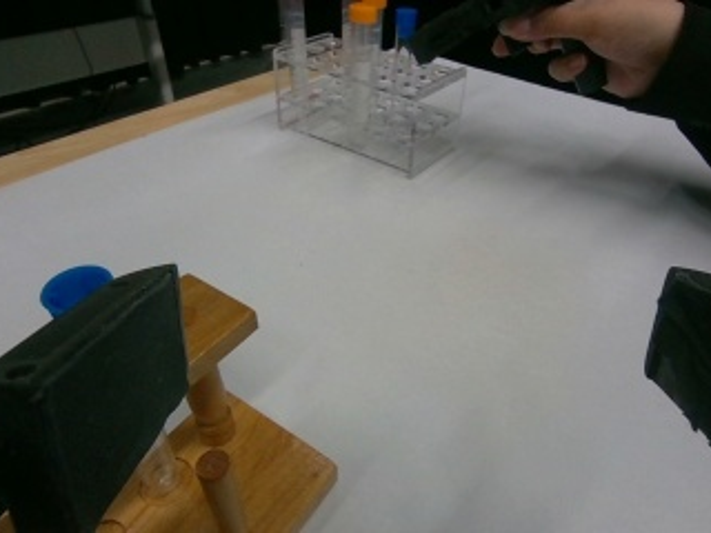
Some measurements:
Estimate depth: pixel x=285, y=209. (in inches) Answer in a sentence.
Looking through the camera, pixel x=285, y=209 is about 14.5 in away.

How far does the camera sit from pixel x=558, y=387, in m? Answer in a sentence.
Measured from the camera, pixel x=558, y=387 is 0.245 m away.

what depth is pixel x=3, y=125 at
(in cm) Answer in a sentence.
Pixel x=3, y=125 is at a depth of 185.1 cm.

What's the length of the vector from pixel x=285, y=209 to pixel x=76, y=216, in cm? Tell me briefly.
Straight-line distance, pixel x=285, y=209 to pixel x=76, y=216: 15.1 cm.

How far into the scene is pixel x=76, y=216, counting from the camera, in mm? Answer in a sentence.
Seen from the camera, pixel x=76, y=216 lies at a depth of 358 mm.

